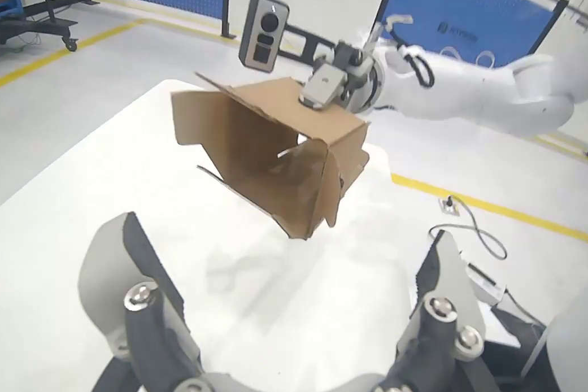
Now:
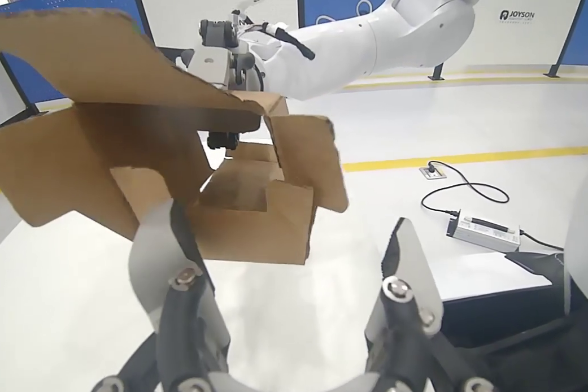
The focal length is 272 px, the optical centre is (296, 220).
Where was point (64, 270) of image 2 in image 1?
[139, 196]
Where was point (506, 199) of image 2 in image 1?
[503, 256]
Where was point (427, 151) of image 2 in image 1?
[452, 185]
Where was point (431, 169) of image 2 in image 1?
[449, 203]
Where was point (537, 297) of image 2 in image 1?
[502, 353]
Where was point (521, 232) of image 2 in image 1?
[505, 291]
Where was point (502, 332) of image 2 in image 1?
hidden
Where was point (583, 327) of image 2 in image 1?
[532, 391]
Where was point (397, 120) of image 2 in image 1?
[434, 143]
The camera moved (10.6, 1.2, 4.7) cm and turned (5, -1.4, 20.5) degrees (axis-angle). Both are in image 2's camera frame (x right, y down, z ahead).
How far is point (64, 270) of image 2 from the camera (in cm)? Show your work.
In image 1: (139, 196)
Lens distortion: too large to triangulate
Depth by eye ~ 37.0 cm
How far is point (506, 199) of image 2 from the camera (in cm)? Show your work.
In image 1: (503, 256)
Lens distortion: too large to triangulate
Depth by eye ~ 138.9 cm
